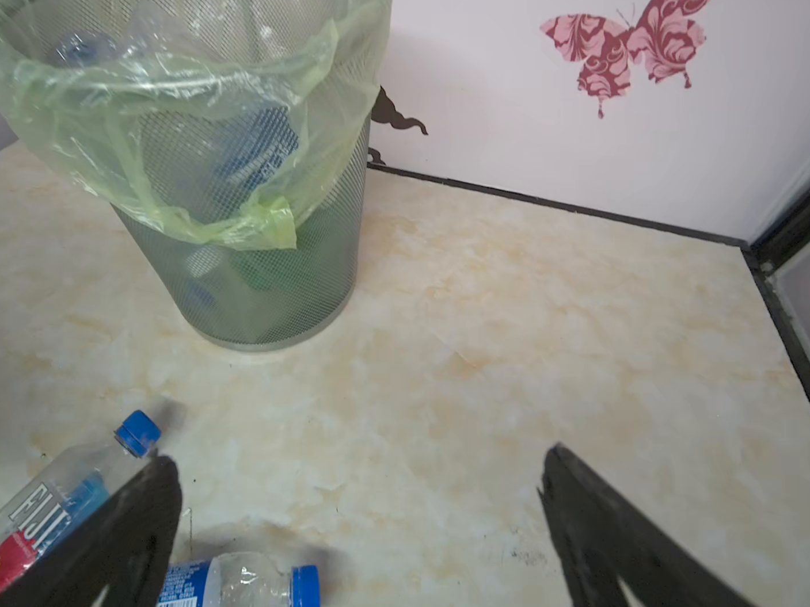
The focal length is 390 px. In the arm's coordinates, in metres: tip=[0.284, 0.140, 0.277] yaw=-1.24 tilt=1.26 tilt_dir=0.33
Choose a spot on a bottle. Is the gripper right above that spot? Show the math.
Bottle: pixel (235, 582)
Going straight down, the gripper lands at: (358, 604)
Error right in the image ≈ -0.084 m
Error up in the image ≈ 0.010 m
Image right, in the arm's axes = (cos(yaw), sin(yaw)) = (cos(-1.24), sin(-1.24)) = (0.325, -0.946)
Image up, in the arm's axes = (-sin(yaw), cos(yaw)) = (0.946, 0.325)
Move = error right * image right + error up * image up = -0.084 * (0.325, -0.946) + 0.010 * (0.946, 0.325) = (-0.018, 0.083) m
Goal = tip + move = (0.284, 0.140) + (-0.018, 0.083) = (0.266, 0.223) m
Length of the move = sqrt((-0.018)^2 + 0.083^2) = 0.085 m
Lined up (within 0.02 m)? 0.085 >= 0.02, so no
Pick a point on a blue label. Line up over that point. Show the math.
Blue label: pixel (186, 577)
Going straight down, the gripper lands at: (358, 604)
Error right in the image ≈ -0.109 m
Error up in the image ≈ 0.009 m
Image right, in the arm's axes = (cos(yaw), sin(yaw)) = (cos(-1.24), sin(-1.24)) = (0.325, -0.946)
Image up, in the arm's axes = (-sin(yaw), cos(yaw)) = (0.946, 0.325)
Move = error right * image right + error up * image up = -0.109 * (0.325, -0.946) + 0.009 * (0.946, 0.325) = (-0.027, 0.106) m
Goal = tip + move = (0.284, 0.140) + (-0.027, 0.106) = (0.257, 0.246) m
Length of the move = sqrt((-0.027)^2 + 0.106^2) = 0.109 m
Lined up before moving (within 0.02 m)? 0.109 >= 0.02, so no
